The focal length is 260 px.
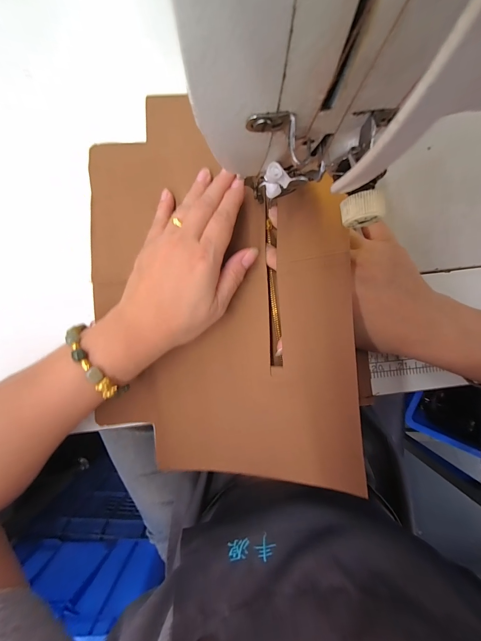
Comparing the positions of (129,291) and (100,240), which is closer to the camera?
(129,291)

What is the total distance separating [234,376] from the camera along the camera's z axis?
0.820 ft

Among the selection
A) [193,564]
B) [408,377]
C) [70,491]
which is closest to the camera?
[193,564]

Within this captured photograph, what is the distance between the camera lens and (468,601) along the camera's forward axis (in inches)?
6.84

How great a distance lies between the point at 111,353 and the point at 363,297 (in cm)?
19.7

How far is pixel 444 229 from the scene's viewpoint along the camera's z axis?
9.93 inches

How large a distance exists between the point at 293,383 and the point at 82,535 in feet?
2.280

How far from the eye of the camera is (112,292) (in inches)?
9.90

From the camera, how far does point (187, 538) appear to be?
24.9 cm

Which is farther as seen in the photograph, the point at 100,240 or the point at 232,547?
the point at 100,240

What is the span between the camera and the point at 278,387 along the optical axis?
0.236m

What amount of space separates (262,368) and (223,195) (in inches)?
6.10

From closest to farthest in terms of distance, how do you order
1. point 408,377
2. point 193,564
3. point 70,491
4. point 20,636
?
point 20,636
point 193,564
point 408,377
point 70,491

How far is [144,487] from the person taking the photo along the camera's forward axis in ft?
1.309

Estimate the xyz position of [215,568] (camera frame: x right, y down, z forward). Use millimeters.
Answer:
(-19, 195, 208)

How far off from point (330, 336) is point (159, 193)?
0.203 meters

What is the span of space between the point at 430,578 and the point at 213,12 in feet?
1.025

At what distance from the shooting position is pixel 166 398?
0.251 meters

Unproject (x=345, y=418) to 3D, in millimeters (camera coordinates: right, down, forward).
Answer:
(82, 76, 205)

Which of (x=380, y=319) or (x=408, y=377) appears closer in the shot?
(x=380, y=319)

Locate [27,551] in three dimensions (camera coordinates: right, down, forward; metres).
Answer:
(-0.437, 0.473, 0.544)

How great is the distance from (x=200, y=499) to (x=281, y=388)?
26.7cm

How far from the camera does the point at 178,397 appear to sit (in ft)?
0.827
